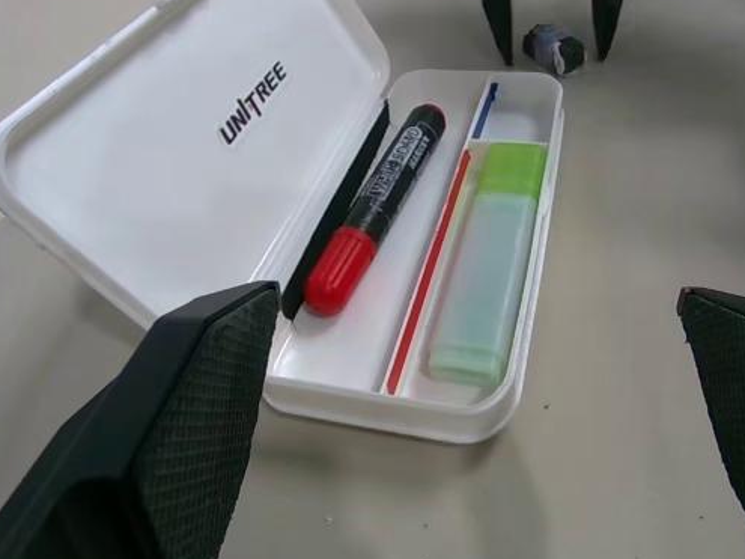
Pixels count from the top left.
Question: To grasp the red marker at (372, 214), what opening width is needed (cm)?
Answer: approximately 1.7 centimeters

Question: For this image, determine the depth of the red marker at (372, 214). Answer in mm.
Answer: approximately 233 millimeters

